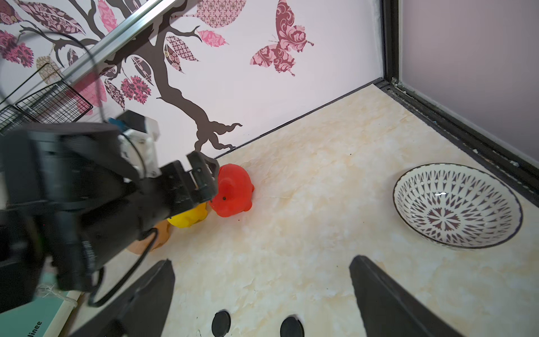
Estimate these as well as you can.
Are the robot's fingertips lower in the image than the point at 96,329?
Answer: No.
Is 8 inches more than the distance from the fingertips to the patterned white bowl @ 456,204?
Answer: No.
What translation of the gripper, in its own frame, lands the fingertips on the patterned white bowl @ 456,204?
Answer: Right: 10.9 inches / down: 3.3 inches / forward: 6.2 inches.
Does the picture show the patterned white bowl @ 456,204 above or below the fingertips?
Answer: Above.
